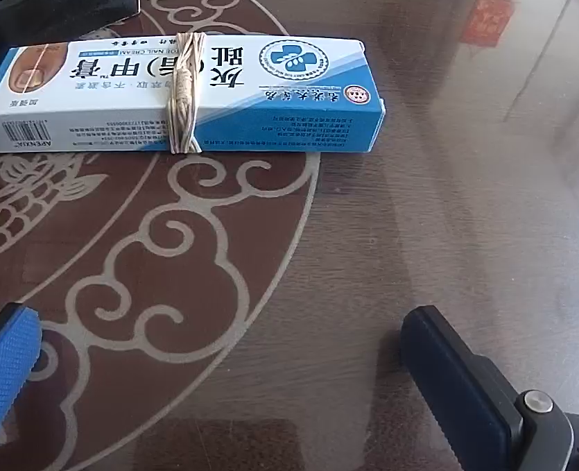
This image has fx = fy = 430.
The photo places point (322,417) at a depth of 11 centimeters.
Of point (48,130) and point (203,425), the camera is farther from point (48,130).
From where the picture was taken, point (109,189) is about 13 centimeters away.
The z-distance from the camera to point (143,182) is 13 centimeters.
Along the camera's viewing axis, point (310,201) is 14 centimeters out.
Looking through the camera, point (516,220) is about 15 centimeters away.
